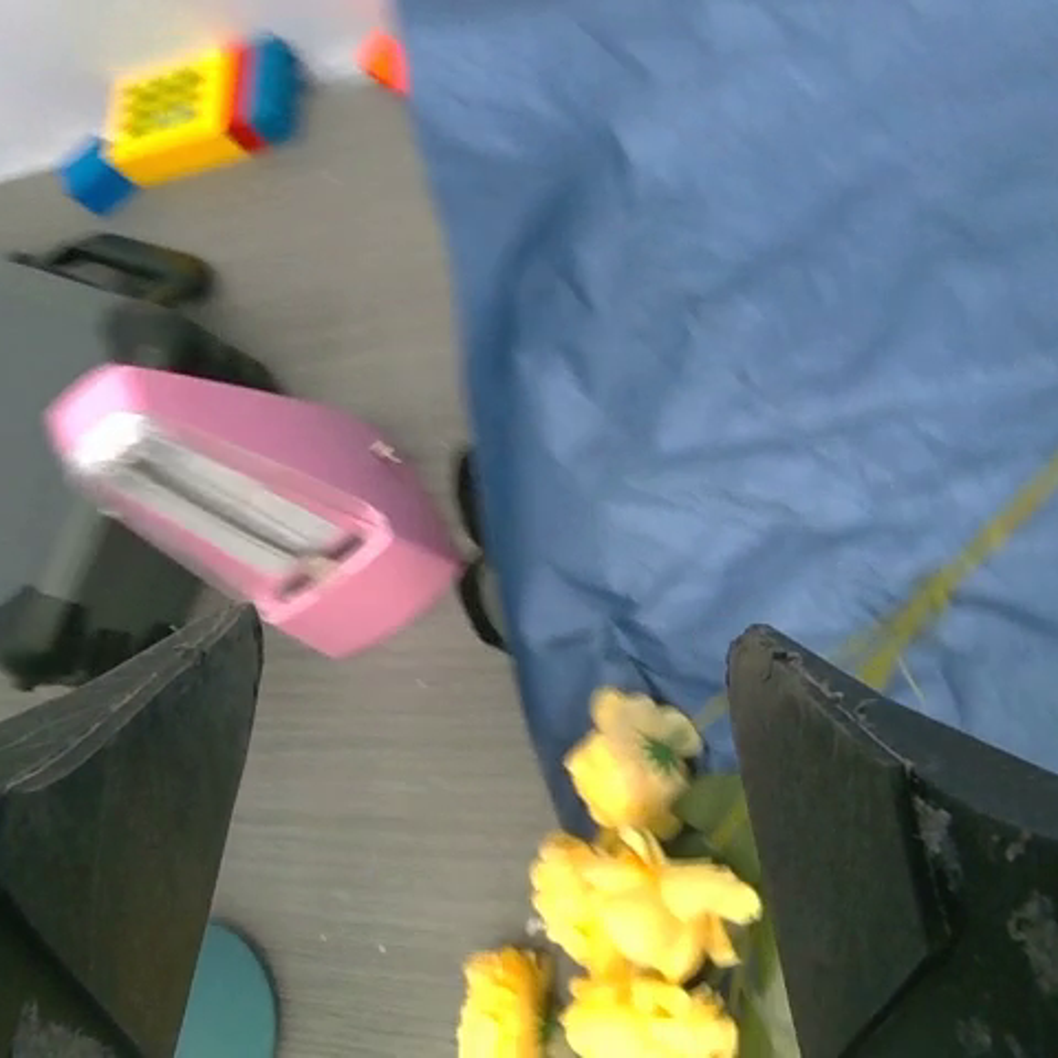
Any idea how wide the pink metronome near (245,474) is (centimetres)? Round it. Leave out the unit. 10
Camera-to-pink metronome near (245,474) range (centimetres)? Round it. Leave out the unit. 40
